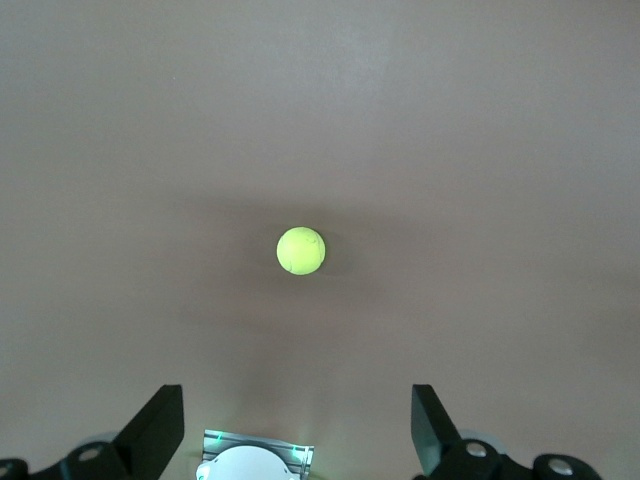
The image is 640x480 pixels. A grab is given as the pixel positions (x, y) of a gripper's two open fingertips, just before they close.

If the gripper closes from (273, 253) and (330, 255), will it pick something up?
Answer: Yes

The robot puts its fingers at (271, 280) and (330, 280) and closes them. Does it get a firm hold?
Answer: No

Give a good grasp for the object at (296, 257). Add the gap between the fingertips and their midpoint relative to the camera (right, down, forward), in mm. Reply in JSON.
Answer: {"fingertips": [[271, 242], [331, 254]], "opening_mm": 86, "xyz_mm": [-30, 5, 550]}

